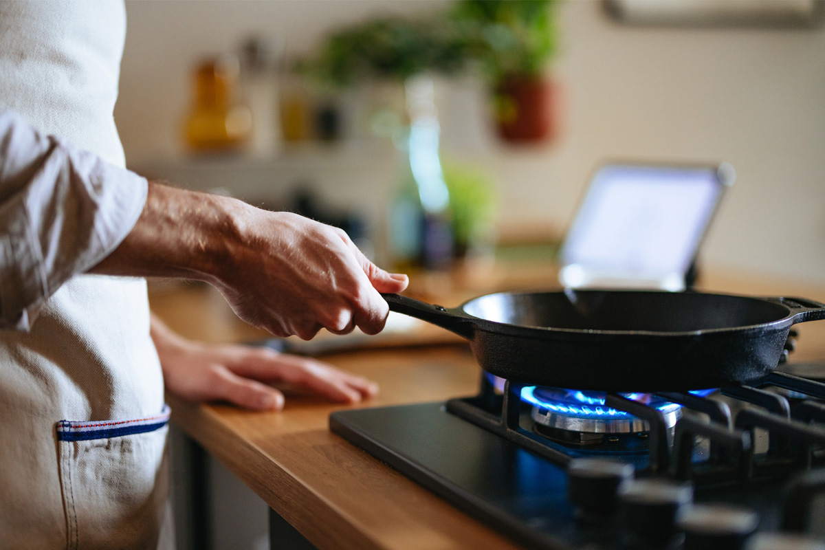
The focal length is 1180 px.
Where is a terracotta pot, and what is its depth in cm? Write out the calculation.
Location: (526, 110)
Edge pixels: (519, 78), (533, 141)
Size in the image = √((533 − 519)² + (141 − 78)²) = 65 px
True size ≈ 11.5 cm
Depth = focal length × true size ÷ size in the image = 1180 × 11.5 ÷ 65 = 208.8 cm
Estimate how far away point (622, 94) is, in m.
2.40
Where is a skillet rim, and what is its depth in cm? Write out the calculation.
Location: (623, 333)
Edge pixels: (453, 309), (795, 315)
Size in the image = √((795 − 453)² + (315 − 309)²) = 342 px
True size ≈ 25.9 cm
Depth = focal length × true size ÷ size in the image = 1180 × 25.9 ÷ 342 = 89.4 cm
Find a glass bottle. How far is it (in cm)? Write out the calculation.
Location: (421, 188)
Edge pixels: (419, 75), (422, 267)
Size in the image = √((422 − 419)² + (267 − 75)²) = 192 px
True size ≈ 29.6 cm
Depth = focal length × true size ÷ size in the image = 1180 × 29.6 ÷ 192 = 181.9 cm
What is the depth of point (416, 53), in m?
1.91
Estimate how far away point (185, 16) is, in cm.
189.3
